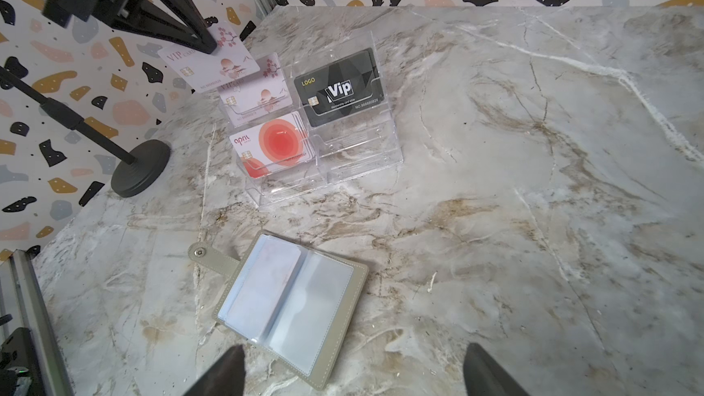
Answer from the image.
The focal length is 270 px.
If the photo were cut vertically halfway between the black VIP card near (339, 89) and the white-pinkish card near (212, 70), would the white-pinkish card near (212, 70) be on the right or left piece?
[1] left
[2] right
[1]
With a barrier placed midway between the white-pinkish card near (212, 70) and the black VIP card near (339, 89), which side of it in the image, right or left, would the arm reach to grab the white-pinkish card near (212, 70)?
[1] left
[2] right
[1]
